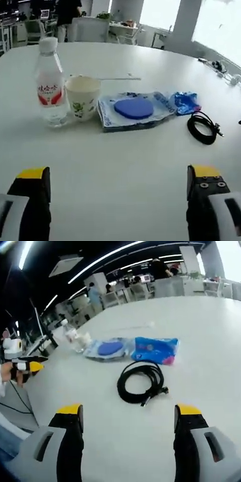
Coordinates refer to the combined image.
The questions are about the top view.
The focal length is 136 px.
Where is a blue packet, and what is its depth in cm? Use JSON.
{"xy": [186, 102], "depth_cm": 41.5}
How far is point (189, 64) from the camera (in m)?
0.94
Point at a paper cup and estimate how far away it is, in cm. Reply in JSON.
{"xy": [80, 97], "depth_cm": 24.4}
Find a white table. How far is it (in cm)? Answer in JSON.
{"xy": [120, 168], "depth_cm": 22.2}
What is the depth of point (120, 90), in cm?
42.5
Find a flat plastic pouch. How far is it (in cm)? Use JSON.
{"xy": [109, 119], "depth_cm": 29.9}
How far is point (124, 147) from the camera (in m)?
0.26
